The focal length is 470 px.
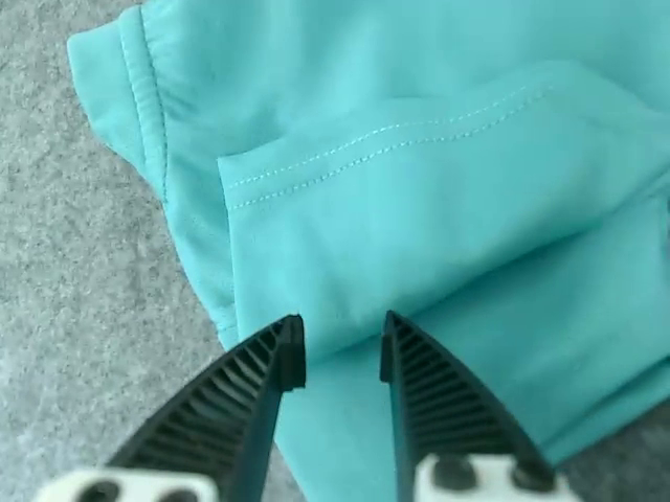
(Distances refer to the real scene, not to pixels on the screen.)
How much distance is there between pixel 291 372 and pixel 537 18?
5.10 inches

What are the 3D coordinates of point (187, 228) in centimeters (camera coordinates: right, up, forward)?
(-4.8, 0.8, 15.5)

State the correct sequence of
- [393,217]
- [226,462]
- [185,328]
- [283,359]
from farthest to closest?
[185,328] > [393,217] > [283,359] > [226,462]

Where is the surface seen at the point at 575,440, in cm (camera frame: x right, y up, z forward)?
(6.5, -5.0, 12.7)

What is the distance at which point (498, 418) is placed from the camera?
89mm

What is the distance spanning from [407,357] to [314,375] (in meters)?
0.048

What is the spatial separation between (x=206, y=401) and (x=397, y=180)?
3.21 inches

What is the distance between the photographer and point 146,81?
0.152m

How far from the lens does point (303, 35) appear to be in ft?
0.523

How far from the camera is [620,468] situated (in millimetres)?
125

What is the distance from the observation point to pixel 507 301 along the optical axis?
13.8 cm

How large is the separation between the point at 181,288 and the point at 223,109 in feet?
0.216

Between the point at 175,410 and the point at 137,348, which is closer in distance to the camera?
the point at 175,410

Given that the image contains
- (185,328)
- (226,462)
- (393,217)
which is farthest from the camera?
(185,328)

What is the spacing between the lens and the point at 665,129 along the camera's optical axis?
12.8cm

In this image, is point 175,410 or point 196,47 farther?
point 196,47

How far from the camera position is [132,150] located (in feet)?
0.503

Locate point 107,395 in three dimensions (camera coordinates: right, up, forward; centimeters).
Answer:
(-8.3, -5.2, 17.3)

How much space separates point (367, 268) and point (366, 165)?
0.104 ft

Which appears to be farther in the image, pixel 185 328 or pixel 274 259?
pixel 185 328

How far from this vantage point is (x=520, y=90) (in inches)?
5.46

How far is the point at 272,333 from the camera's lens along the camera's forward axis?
0.395 ft

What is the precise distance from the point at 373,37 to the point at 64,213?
0.463 feet
